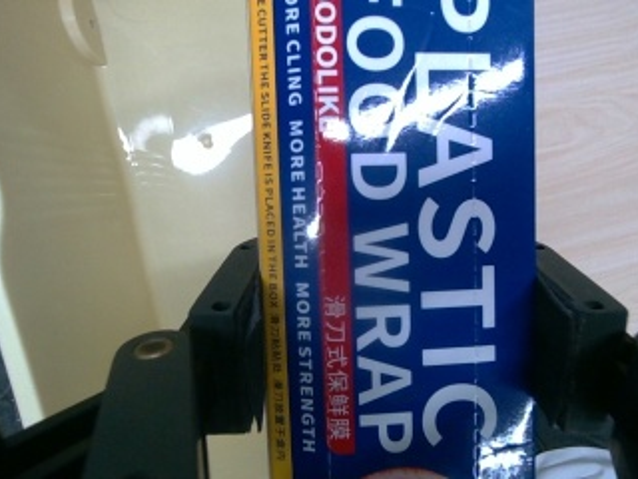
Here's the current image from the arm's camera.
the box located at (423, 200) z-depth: 80 millimeters
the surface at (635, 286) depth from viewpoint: 385 millimeters
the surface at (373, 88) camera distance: 79 millimeters
